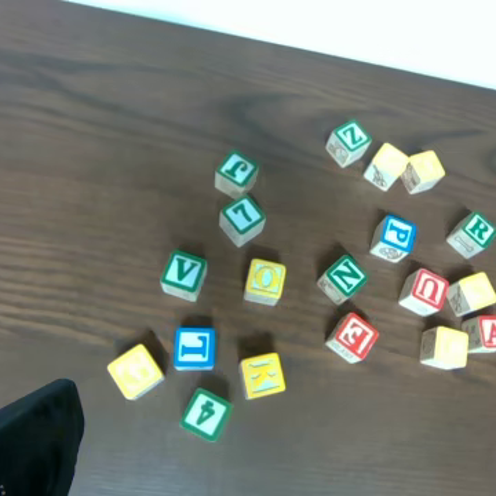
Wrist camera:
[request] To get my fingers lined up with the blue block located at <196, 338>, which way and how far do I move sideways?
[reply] Left 7.5 centimeters.
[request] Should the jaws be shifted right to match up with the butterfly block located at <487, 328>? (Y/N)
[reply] Y.
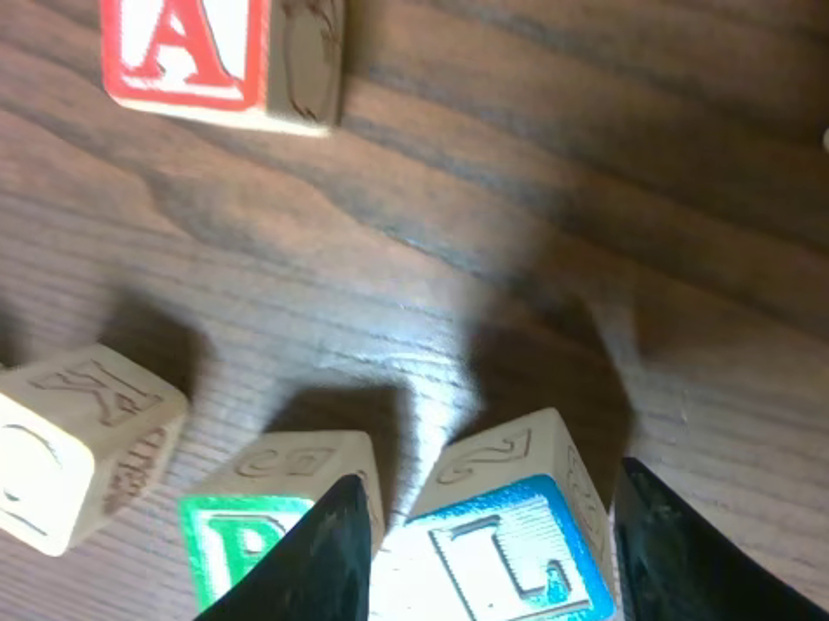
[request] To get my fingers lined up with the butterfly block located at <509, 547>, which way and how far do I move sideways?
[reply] Right 0.6 centimeters.
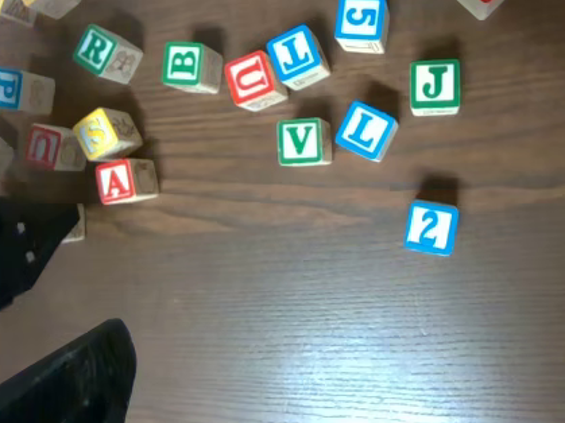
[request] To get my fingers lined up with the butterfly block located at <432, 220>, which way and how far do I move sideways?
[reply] Right 5.5 centimeters.
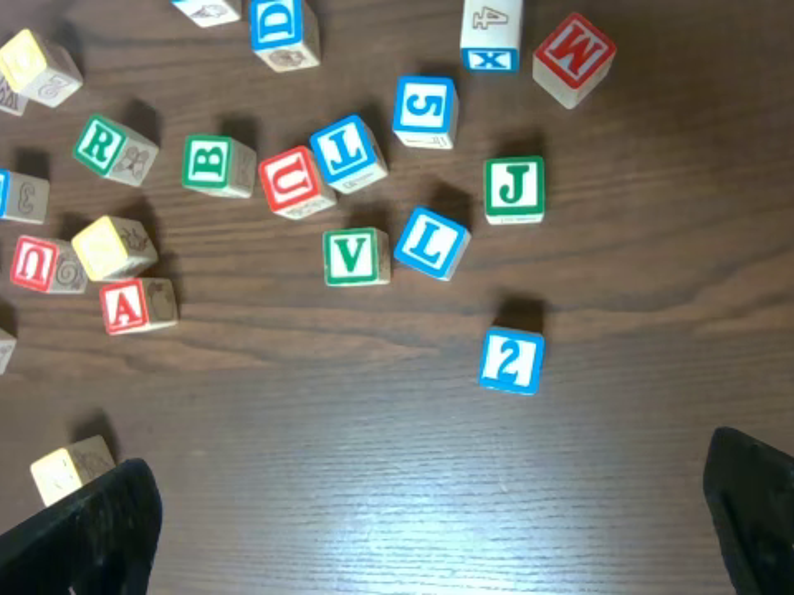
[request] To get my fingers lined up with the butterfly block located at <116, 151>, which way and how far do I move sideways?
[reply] Left 18.1 centimeters.
